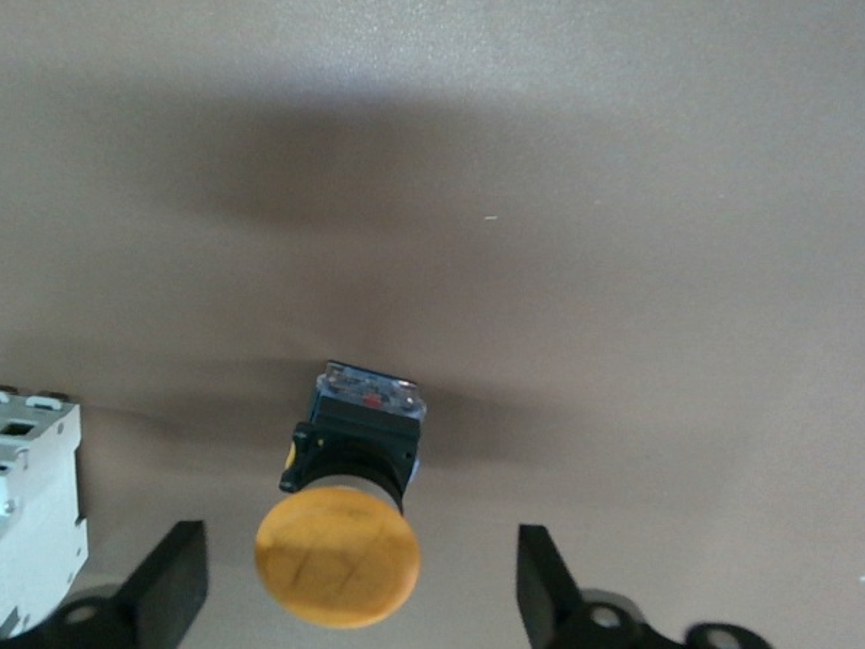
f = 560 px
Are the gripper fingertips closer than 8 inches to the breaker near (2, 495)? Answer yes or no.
yes

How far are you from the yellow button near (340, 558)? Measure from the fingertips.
about 3.9 centimeters

